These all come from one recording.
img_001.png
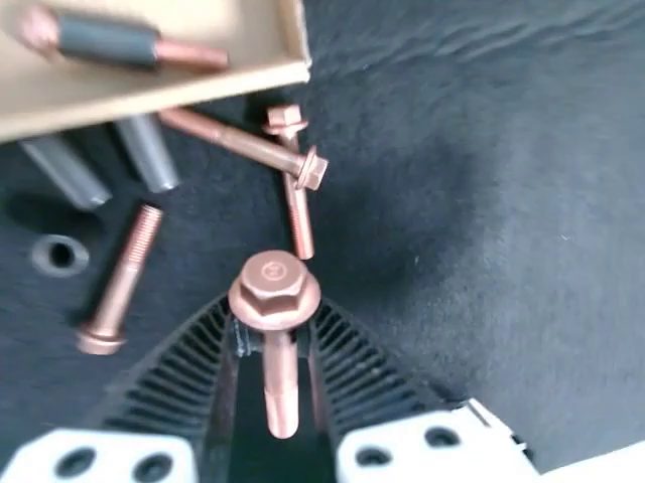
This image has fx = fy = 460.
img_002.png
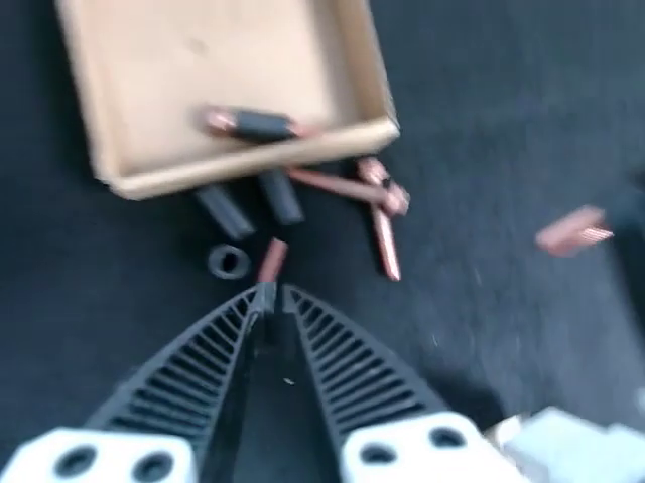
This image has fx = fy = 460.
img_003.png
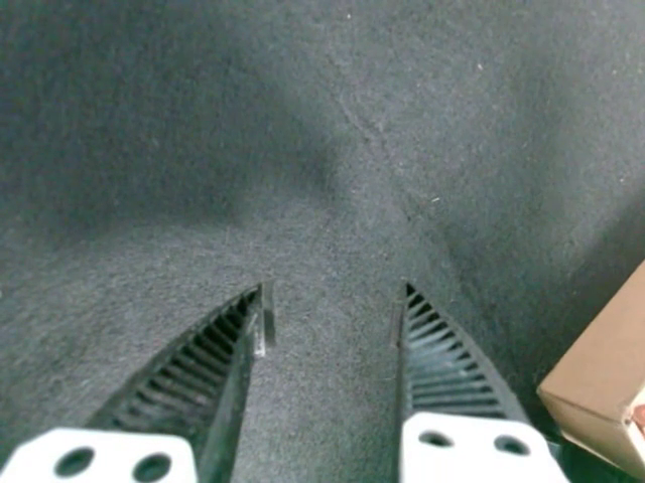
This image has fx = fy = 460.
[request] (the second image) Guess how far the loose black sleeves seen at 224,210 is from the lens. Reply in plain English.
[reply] From where the picture was taken, the loose black sleeves seen at 224,210 are about 10.3 inches away.
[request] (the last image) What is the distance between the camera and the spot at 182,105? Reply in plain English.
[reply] The spot at 182,105 has a depth from the camera of 5.7 inches.
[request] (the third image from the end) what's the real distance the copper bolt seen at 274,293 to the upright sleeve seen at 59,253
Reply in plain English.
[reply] In the real scene, the copper bolt seen at 274,293 and the upright sleeve seen at 59,253 are separated by 5.3 inches, point to point.
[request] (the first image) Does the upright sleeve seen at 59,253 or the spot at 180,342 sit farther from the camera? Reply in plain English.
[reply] Between the upright sleeve seen at 59,253 and the spot at 180,342, the more distant from the lens is the upright sleeve seen at 59,253.
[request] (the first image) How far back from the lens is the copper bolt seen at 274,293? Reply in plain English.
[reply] The range from the camera to the copper bolt seen at 274,293 is 4.2 inches.
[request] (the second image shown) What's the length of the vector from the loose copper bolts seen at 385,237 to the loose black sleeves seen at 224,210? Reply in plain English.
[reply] The vector from the loose copper bolts seen at 385,237 to the loose black sleeves seen at 224,210 has a length of 3.9 inches.
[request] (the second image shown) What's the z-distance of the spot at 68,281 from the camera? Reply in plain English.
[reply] The range from the camera to the spot at 68,281 is 10.0 inches.
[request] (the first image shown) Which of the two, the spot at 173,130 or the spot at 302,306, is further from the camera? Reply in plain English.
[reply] Checking the spot at 173,130 against the spot at 302,306, the farther from the camera turns out to be the spot at 173,130.
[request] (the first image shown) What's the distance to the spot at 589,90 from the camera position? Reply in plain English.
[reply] From the look of it, the spot at 589,90 is 8.4 inches from the camera.
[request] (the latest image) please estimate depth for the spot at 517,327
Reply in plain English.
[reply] The spot at 517,327 has a depth from the camera of 7.3 inches.
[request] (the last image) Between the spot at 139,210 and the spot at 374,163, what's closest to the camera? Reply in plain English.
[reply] Measured from the camera, the closer of the spot at 139,210 and the spot at 374,163 is the spot at 139,210.
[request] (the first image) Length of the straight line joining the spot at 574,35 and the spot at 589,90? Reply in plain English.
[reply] Going straight from the spot at 574,35 to the spot at 589,90 covers 1.0 inches.
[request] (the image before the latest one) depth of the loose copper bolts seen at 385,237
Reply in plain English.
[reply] The z-distance from the camera to the loose copper bolts seen at 385,237 is 11.2 inches.
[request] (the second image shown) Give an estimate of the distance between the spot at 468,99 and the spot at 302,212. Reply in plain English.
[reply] The distance from the spot at 468,99 to the spot at 302,212 is 5.3 inches.
